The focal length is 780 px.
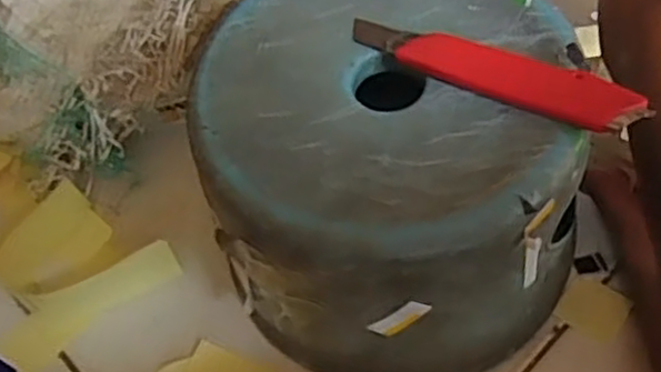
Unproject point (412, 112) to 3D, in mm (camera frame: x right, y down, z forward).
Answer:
(46, -41, 431)

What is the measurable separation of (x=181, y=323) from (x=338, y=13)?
9.44 inches

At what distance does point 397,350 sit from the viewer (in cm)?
46.3

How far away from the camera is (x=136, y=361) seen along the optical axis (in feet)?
1.806

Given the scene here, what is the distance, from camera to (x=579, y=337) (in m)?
0.511

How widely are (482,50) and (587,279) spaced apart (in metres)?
0.196

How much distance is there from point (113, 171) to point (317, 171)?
0.251 m

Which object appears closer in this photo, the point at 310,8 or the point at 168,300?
the point at 310,8

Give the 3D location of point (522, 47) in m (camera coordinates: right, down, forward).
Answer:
(0.112, -0.081, 0.442)

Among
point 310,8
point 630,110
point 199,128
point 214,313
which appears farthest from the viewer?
point 214,313

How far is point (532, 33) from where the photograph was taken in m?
0.442

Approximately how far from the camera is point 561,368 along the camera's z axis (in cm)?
50.3

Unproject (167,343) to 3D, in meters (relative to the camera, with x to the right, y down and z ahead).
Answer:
(-0.109, 0.106, 0.553)

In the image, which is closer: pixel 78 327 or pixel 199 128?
pixel 199 128

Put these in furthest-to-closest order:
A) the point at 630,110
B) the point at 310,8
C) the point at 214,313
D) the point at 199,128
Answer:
the point at 214,313
the point at 310,8
the point at 199,128
the point at 630,110

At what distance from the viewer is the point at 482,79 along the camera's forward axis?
42.0 cm

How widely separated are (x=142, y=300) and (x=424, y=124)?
25.3cm

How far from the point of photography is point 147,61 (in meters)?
0.576

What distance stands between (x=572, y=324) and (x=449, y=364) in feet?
0.316

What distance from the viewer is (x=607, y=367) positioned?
498 mm

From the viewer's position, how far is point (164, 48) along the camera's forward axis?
1.873 feet

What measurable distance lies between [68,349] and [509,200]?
0.329 m
